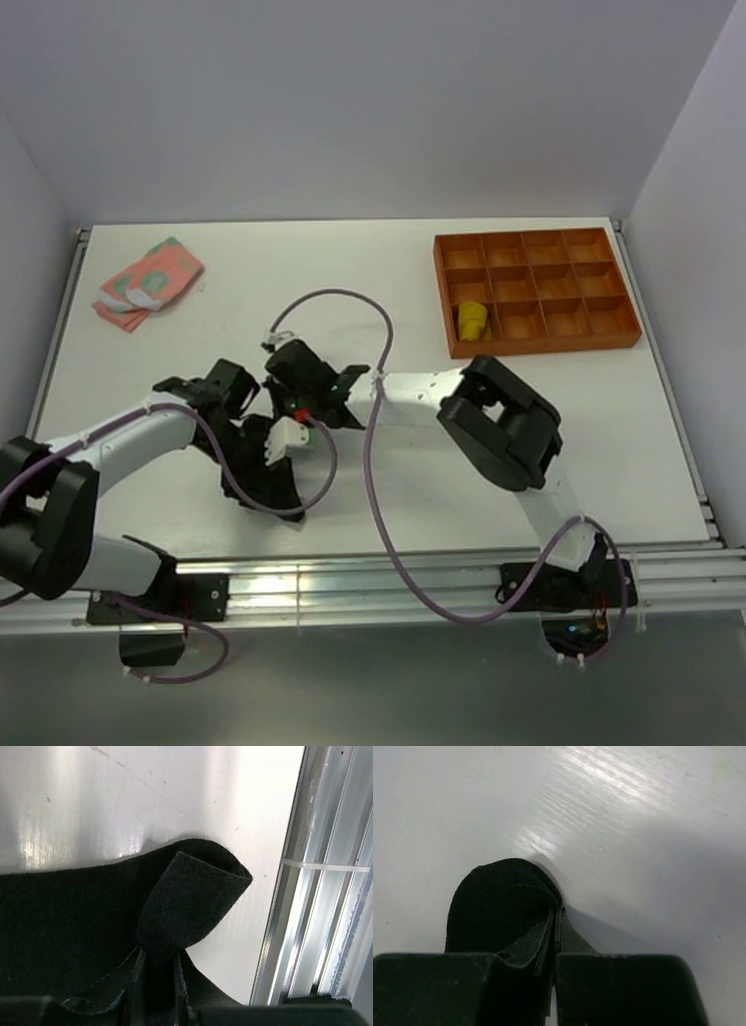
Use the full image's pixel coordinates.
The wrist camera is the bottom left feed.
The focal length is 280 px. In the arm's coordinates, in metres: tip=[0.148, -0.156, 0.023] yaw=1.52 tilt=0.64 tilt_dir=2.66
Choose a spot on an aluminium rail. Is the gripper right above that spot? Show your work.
Aluminium rail: pixel (322, 909)
Going straight down, the gripper lands at: (162, 951)
Gap right in the image ≈ 0.127 m
Gap up in the image ≈ 0.008 m
Image right, in the arm's axes = (cos(yaw), sin(yaw)) = (cos(1.52), sin(1.52)) = (0.051, 0.999)
Image up, in the arm's axes = (-sin(yaw), cos(yaw)) = (-0.999, 0.051)
Move = gap right × image right + gap up × image up = 0.127 × (0.051, 0.999) + 0.008 × (-0.999, 0.051) = (-0.002, 0.127) m
New position = tip + move = (0.148, -0.156) + (-0.002, 0.127) = (0.146, -0.029) m
Length of the move = √((-0.002)² + 0.127²) = 0.127 m
Lined up (within 0.02 m)? 0.127 ≥ 0.02, so no
